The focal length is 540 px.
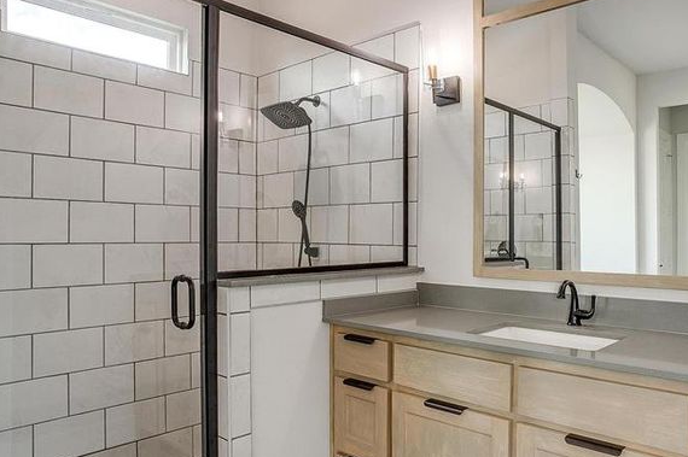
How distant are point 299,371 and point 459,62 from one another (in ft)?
4.88

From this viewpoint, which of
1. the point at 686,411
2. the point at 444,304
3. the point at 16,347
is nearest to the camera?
the point at 686,411

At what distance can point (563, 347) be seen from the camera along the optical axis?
1.48 m

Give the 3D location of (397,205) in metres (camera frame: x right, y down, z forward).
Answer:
(0.26, -0.10, 2.49)

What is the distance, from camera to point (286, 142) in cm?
208

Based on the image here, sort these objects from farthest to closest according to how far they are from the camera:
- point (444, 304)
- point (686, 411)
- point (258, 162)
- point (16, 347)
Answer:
point (444, 304) > point (258, 162) > point (16, 347) > point (686, 411)

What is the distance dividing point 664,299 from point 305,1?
2477 millimetres

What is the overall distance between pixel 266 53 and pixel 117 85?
527 mm

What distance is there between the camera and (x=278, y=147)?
2047 millimetres

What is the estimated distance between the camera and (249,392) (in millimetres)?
1874

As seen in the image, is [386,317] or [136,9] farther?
[386,317]

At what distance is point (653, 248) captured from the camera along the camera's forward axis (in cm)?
173

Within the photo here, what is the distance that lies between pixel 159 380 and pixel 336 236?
861mm

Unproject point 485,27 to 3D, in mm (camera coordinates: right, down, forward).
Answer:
(610, -858, 2256)

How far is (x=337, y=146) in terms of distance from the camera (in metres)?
2.29

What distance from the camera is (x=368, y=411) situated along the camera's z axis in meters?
1.95

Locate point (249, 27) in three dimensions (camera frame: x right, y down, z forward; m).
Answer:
(-0.33, -0.72, 1.99)

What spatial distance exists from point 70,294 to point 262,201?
0.66 m

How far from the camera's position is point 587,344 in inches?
65.1

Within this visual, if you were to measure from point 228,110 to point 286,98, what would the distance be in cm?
27

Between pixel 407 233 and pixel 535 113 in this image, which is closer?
pixel 535 113

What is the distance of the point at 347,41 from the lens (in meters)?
2.89
